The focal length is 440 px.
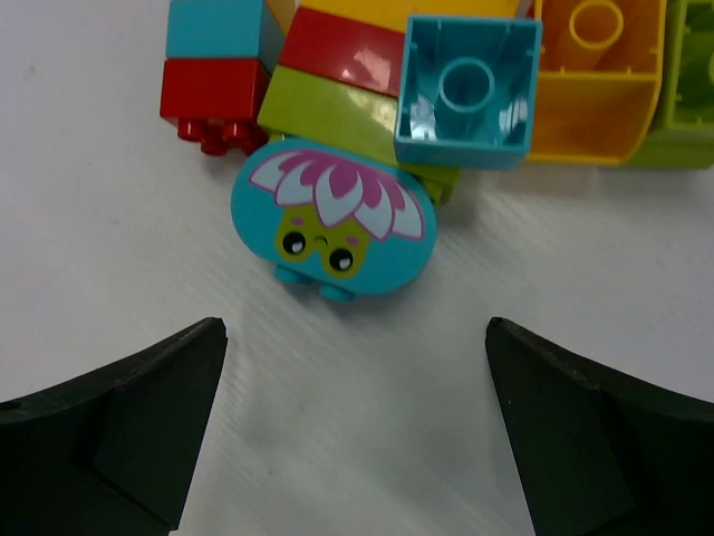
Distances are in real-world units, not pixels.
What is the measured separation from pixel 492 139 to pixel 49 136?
0.566 ft

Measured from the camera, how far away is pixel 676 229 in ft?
0.470

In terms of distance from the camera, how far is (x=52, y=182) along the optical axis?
0.175 metres

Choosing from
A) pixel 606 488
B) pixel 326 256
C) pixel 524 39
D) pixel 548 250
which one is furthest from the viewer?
pixel 548 250

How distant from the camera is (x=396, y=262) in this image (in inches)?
4.93

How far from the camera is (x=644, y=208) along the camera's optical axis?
0.145 metres

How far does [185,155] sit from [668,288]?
0.580ft

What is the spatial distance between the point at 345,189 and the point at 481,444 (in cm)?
9.7

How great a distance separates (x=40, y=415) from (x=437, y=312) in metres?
0.116

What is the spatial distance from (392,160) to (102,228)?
11.9cm

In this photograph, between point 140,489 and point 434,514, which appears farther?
point 434,514

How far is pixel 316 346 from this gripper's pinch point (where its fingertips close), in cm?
1.8

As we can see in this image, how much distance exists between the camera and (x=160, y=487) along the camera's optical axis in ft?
0.334

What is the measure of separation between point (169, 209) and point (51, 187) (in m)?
0.052

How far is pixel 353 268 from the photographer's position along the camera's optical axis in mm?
127

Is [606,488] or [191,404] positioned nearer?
[606,488]

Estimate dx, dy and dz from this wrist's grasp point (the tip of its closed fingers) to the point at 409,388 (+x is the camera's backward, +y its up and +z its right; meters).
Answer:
(-0.004, -0.021, 0.020)

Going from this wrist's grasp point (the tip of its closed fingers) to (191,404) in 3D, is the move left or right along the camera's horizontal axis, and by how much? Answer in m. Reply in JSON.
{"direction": "left", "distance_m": 0.045}

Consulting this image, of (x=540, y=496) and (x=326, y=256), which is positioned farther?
(x=326, y=256)

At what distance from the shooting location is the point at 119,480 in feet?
0.278

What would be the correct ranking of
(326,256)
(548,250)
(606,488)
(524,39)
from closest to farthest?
(606,488) < (524,39) < (326,256) < (548,250)

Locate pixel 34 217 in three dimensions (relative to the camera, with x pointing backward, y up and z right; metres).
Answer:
(-0.175, 0.020, -0.129)

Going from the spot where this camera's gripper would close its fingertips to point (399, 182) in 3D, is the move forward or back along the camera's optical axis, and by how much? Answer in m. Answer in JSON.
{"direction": "back", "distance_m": 0.023}

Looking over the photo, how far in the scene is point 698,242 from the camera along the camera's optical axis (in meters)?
0.142

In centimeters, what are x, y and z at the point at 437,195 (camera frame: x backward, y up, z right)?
(-12.9, 2.1, 2.5)

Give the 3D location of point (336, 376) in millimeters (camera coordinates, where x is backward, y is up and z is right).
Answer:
(-156, -39, -6)

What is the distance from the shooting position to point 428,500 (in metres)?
0.150
